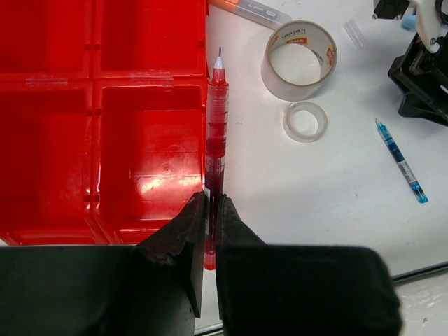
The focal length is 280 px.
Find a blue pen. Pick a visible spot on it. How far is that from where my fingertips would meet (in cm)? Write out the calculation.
Where the fingertips would meet: pixel (212, 201), depth ≈ 14.9 cm
Blue pen: pixel (394, 150), depth ≈ 35.0 cm
Forward = object depth - fingertip depth = 35.0 - 14.9 = 20.1 cm
Right of the fingertips ≈ 22.5 cm
Down from the fingertips ≈ -4.3 cm
Distance = sqrt(forward^2 + right^2 + down^2) = sqrt(20.1^2 + 22.5^2 + (-4.3)^2) = 30.5 cm
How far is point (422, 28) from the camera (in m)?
0.232
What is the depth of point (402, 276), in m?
0.341
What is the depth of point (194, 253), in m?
0.091
